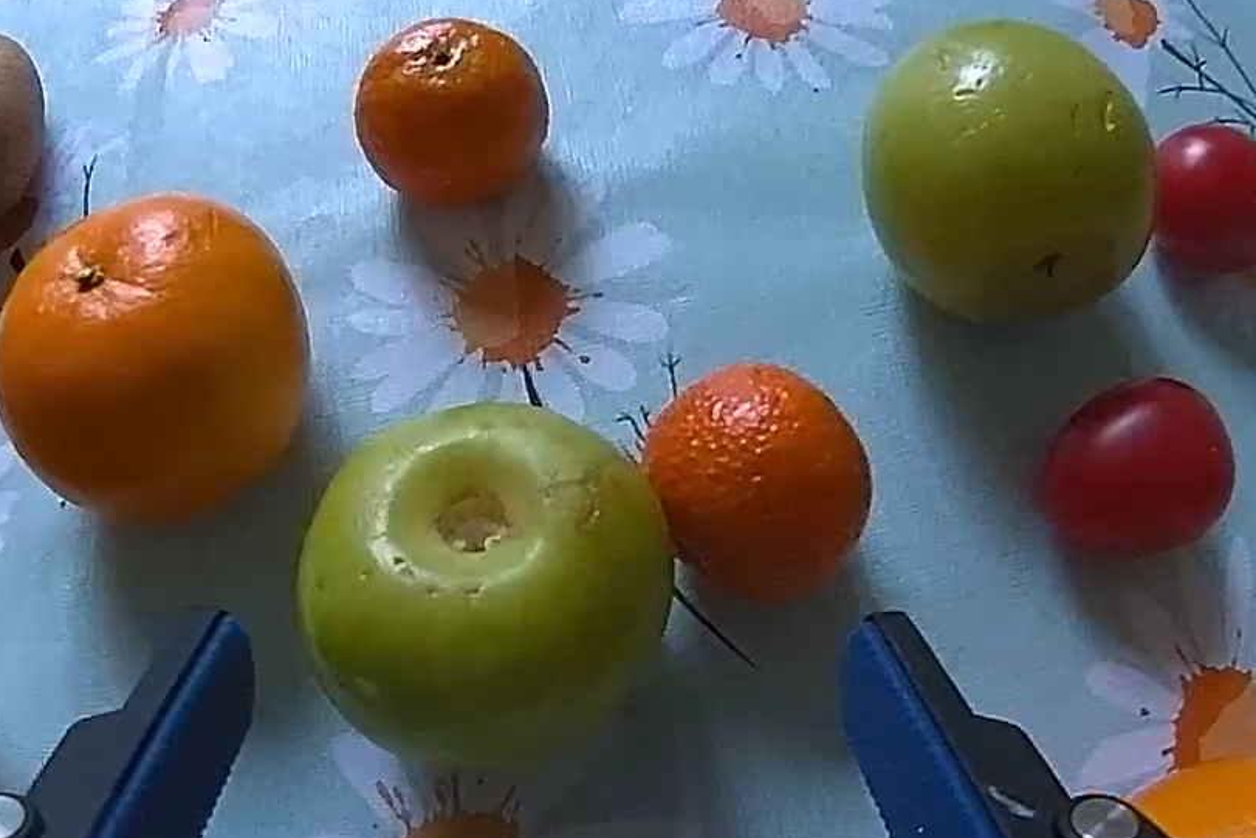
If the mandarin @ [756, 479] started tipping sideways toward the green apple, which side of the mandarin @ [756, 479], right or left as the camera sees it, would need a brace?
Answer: left
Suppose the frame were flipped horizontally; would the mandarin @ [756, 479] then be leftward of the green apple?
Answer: yes
